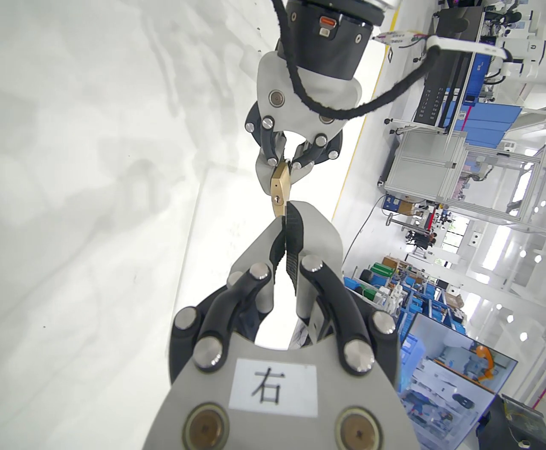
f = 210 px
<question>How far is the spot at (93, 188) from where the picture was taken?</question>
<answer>Roughly 0.17m</answer>
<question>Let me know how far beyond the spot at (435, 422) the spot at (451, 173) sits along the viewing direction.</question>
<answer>Roughly 0.87m</answer>
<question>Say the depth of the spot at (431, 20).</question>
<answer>Roughly 2.69m</answer>
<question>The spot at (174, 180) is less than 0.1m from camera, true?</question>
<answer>No</answer>
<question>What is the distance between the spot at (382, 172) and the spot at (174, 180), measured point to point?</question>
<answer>Roughly 3.37m</answer>
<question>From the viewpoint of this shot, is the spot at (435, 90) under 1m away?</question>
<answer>No</answer>
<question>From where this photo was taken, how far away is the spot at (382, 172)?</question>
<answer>Roughly 3.04m</answer>
